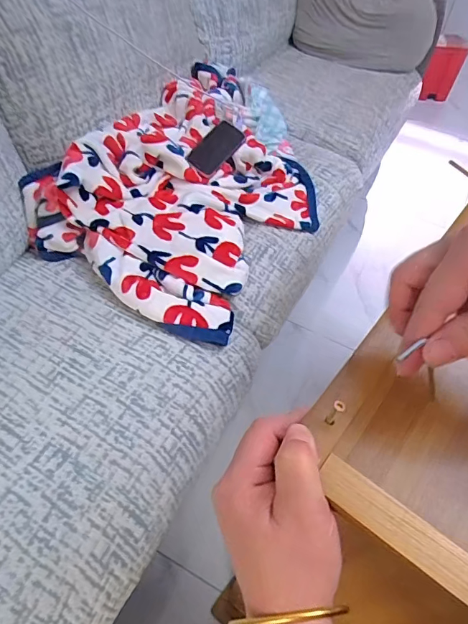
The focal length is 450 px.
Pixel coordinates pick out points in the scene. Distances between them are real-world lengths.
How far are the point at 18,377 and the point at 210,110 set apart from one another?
0.79 m

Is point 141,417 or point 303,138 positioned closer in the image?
point 141,417

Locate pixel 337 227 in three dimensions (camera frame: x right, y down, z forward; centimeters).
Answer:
(28.9, -23.7, 125.2)

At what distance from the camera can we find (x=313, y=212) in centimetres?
115.7

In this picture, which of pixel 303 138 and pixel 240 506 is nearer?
pixel 240 506

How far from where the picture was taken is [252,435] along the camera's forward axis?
0.804 ft

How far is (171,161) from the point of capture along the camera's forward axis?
41.44 inches

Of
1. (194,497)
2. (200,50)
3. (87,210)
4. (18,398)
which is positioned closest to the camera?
(18,398)

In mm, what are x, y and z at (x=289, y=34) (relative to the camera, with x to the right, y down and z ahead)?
(208, -1041, 1685)

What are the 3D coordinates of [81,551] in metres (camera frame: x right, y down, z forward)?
(-0.224, 0.351, 0.661)

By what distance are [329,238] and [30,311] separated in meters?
0.76

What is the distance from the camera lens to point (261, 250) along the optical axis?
1055mm

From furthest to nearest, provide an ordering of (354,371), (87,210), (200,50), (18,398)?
1. (200,50)
2. (87,210)
3. (18,398)
4. (354,371)

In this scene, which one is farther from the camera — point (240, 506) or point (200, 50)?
point (200, 50)

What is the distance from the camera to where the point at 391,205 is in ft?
6.53

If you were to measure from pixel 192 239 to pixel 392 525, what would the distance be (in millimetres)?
802

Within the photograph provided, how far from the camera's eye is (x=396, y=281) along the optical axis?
0.818ft

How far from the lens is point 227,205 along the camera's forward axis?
1.07 metres

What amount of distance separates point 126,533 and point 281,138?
1.11 metres

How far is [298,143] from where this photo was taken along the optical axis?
1399 mm

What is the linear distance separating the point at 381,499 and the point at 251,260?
833 millimetres

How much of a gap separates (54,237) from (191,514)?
0.72 m

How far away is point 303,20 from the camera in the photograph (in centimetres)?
169.0
